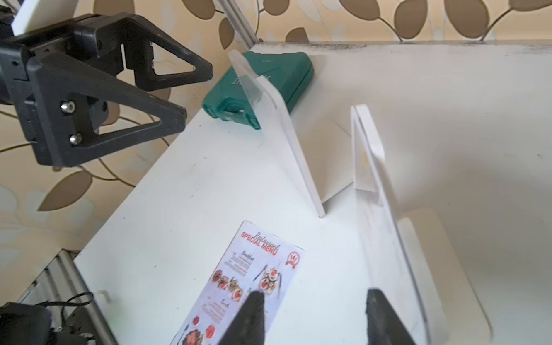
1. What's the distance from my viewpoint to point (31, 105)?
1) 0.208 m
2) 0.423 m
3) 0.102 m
1)
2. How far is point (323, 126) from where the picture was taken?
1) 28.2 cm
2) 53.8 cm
2)
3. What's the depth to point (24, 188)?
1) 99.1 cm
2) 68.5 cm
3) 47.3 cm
2)
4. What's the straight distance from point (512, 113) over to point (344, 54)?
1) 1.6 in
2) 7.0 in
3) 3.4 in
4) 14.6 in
4)
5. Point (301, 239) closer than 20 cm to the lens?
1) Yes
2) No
2)
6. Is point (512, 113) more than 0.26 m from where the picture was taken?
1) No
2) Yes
2)
